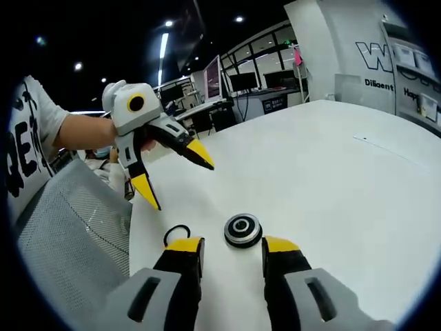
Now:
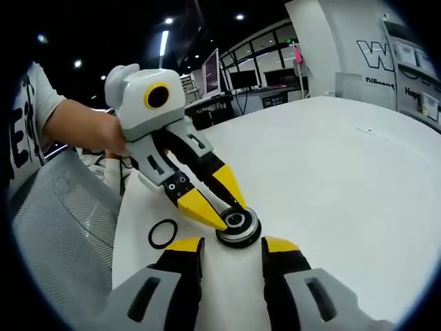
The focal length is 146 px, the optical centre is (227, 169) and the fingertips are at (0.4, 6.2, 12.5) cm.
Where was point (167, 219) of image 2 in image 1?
[181, 225]
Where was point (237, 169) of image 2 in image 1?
[240, 176]
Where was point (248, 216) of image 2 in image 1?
[251, 222]
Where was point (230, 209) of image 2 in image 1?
[237, 216]
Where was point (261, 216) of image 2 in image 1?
[261, 221]
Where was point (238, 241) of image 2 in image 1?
[242, 243]
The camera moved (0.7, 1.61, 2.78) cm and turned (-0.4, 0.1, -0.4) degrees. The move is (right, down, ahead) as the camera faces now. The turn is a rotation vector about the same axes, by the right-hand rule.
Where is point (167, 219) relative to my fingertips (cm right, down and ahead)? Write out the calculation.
In image 1: (181, 225)
Lens distortion: too large to triangulate
Depth ~ 18.0 cm
Right of the camera ~ -8.1 cm
Down from the camera ~ 6.8 cm
Offset = (right, down, depth) - fingertips = (-8.1, 6.8, 18.0) - (0.4, 6.2, 12.5) = (-8.5, 0.6, 5.5) cm
Between the fingers? no
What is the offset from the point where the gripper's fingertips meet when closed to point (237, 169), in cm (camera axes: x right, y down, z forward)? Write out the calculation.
In image 1: (240, 176)
Lens distortion: small
Corrected for the turn = (240, 176) rotated by (0.4, -0.1, 0.4) degrees = (240, 175)
Disparity in y = 175 - 169 = 6 px, too small to triangulate
Depth ~ 24.2 cm
Right of the camera = (x - centre x) * depth / focal length = (237 - 227) * 24.2 / 146 = 1.7 cm
Down from the camera = (y - centre y) * depth / focal length = (169 - 169) * 24.2 / 146 = 0.0 cm
Offset = (right, down, depth) - fingertips = (1.7, 0.0, 24.2) - (0.4, 6.2, 12.5) = (1.3, -6.2, 11.7) cm
Between the fingers? no
